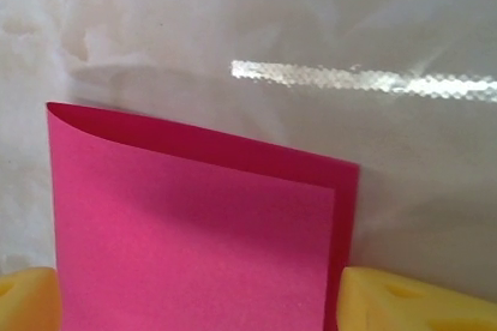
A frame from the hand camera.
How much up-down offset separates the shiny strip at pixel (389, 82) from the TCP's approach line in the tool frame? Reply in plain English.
The gripper's vertical error to the shiny strip at pixel (389, 82), expressed in its own frame, is 0.040 meters up.
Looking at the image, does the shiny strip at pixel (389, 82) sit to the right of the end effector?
yes
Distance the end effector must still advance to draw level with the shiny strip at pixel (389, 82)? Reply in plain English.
Ignoring sideways offset, the shiny strip at pixel (389, 82) is ahead of the fingertips along the gripper's pointing direction by 0.011 meters.
